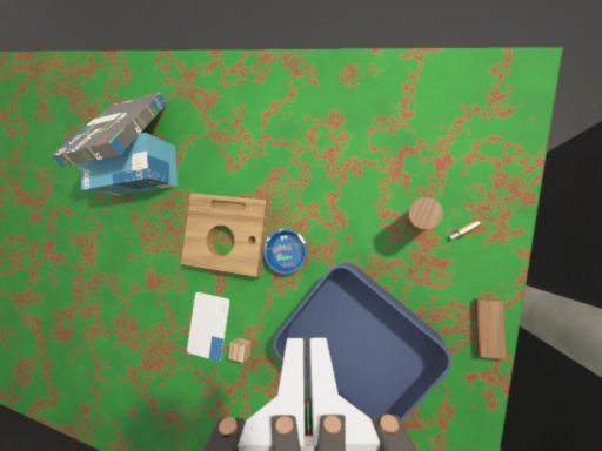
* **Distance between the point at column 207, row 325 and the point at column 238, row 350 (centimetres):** 6
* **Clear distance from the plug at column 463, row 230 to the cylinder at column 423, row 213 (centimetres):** 2
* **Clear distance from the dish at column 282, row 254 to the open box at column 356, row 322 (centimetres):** 3
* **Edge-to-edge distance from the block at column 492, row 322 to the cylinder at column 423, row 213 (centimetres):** 9
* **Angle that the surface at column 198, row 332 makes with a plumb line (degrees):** 90
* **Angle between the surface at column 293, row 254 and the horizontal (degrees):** 0
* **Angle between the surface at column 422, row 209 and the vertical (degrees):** 90
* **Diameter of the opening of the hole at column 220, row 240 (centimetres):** 4
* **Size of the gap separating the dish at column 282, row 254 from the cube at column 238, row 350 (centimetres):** 10
